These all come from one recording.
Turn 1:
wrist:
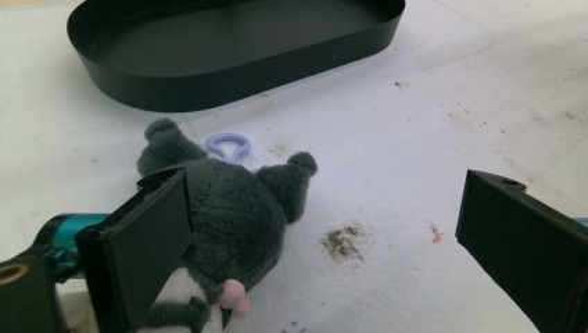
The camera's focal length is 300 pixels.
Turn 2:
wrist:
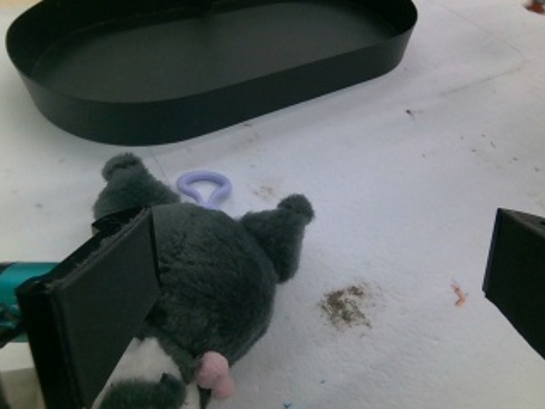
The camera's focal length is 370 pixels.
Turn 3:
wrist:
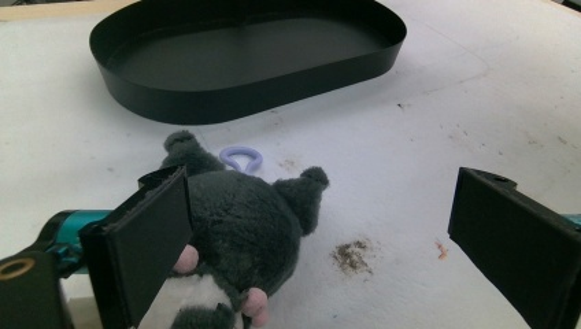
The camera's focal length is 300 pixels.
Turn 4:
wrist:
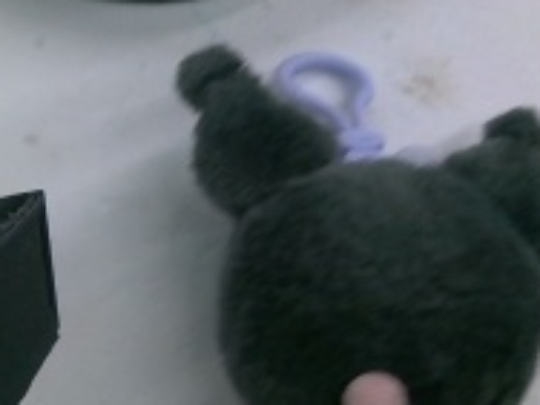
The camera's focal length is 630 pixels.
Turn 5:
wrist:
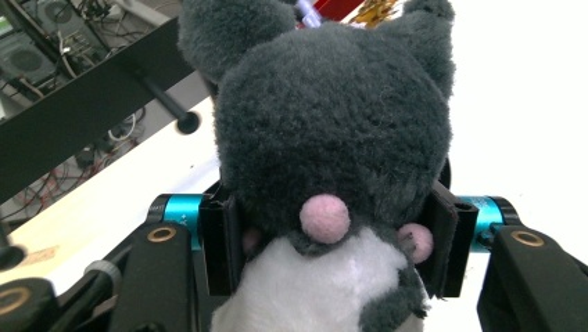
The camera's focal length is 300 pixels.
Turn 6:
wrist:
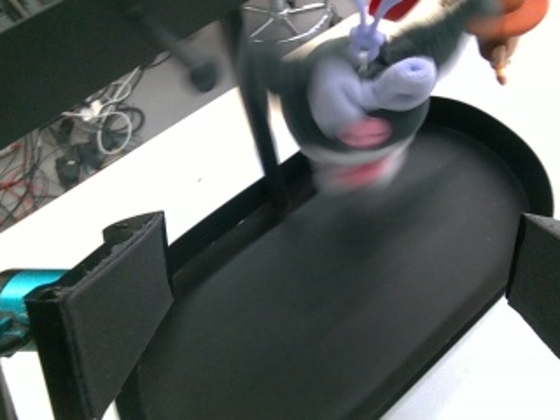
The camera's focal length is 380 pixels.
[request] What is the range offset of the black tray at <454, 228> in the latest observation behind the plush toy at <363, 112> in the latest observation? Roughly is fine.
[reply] 0.08m.
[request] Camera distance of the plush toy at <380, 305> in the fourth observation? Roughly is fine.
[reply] 0.10m.
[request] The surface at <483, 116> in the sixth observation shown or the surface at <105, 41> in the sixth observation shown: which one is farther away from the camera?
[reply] The surface at <483, 116> in the sixth observation shown.
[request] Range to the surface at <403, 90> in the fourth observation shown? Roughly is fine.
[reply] 0.19m.
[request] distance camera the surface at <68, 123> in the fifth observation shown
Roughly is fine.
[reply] 0.11m.
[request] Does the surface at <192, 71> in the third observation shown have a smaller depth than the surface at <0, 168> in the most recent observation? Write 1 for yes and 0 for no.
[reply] 1
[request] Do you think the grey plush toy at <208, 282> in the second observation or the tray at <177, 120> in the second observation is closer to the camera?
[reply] The grey plush toy.
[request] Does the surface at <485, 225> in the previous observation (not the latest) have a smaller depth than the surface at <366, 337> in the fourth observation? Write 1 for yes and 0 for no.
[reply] 1
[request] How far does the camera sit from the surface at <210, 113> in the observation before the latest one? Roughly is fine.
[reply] 0.37m.
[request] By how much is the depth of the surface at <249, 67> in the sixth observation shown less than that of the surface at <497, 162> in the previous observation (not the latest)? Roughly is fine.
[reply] 0.12m.
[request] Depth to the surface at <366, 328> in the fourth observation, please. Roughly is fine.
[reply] 0.10m.
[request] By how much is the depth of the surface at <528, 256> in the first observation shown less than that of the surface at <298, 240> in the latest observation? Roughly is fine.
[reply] 0.20m.
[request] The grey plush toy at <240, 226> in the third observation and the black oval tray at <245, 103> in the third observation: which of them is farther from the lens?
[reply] The black oval tray.
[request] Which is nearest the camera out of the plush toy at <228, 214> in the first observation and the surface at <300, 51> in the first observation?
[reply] The plush toy at <228, 214> in the first observation.
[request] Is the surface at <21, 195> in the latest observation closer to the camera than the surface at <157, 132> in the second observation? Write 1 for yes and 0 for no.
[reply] 0
